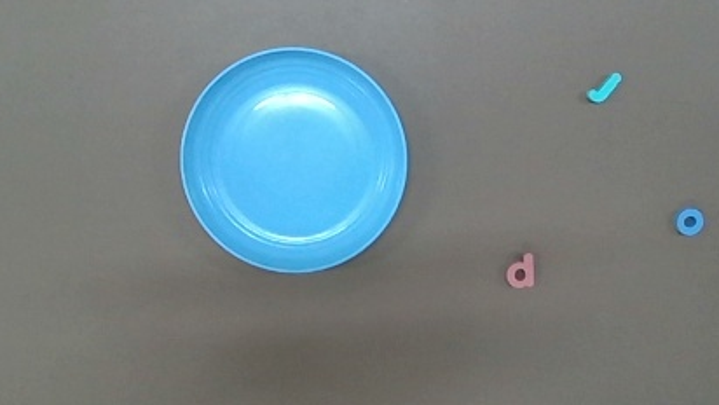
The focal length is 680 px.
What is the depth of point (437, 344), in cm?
63.8
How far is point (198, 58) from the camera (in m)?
0.601
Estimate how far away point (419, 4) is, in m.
0.595
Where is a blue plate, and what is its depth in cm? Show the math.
Location: (294, 154)
Edges: (180, 159), (405, 159)
Apparent size = 405 - 180 = 225 px
Real size ≈ 19.7 cm
Distance = focal length × real size / apparent size = 680 × 19.7 / 225 = 59.5 cm
